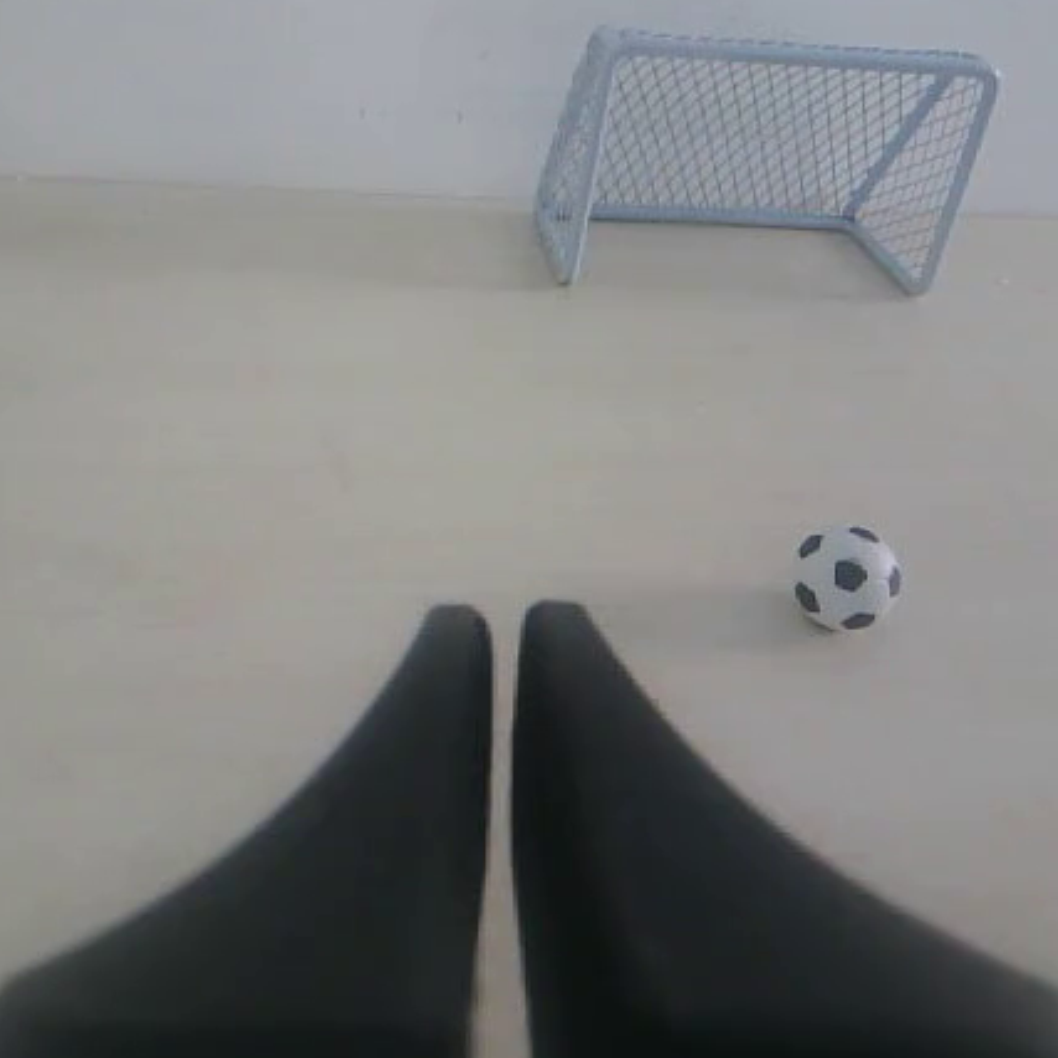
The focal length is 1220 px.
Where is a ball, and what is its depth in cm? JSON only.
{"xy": [846, 568], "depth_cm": 39.7}
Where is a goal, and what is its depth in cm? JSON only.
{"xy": [719, 132], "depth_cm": 67.4}
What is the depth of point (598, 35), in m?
0.56
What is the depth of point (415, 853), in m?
0.07
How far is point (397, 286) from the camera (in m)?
0.60
